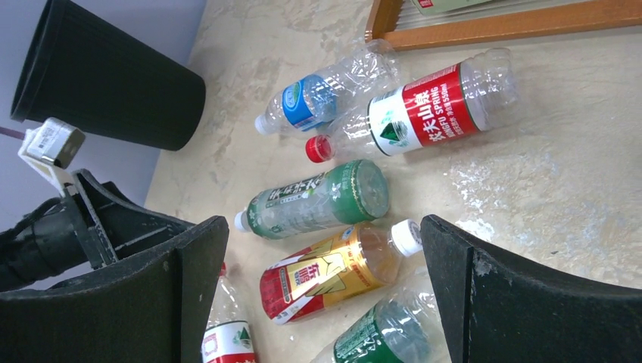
(1) In standard pixel coordinates, does the red-and-white label at (x=420, y=117) have a larger x-coordinate than the red cap at (x=317, y=145)? Answer in JSON.
Solution: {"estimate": "yes"}
(2) Would the left arm have the shorter reach to the red-and-white label at (x=420, y=117), if arms stood at the photo's left and right edges? Answer in JSON.
Solution: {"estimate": "no"}
